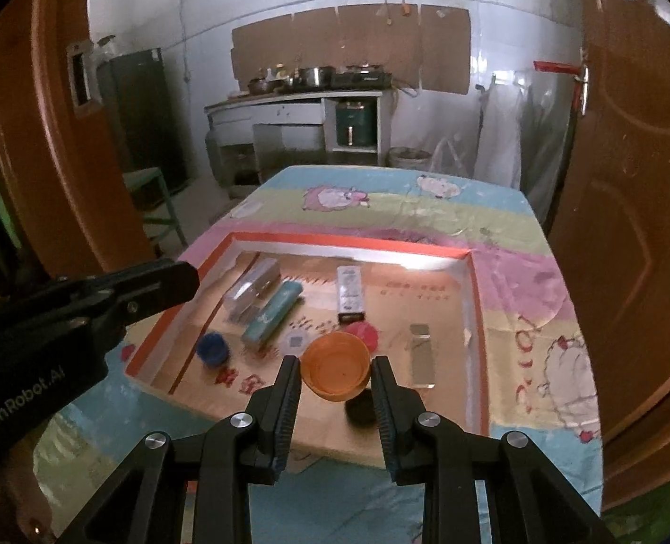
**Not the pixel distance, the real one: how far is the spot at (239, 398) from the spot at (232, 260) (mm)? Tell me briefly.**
I'd say 197 mm.

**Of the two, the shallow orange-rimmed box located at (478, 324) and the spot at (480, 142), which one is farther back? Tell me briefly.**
Probably the spot at (480, 142).

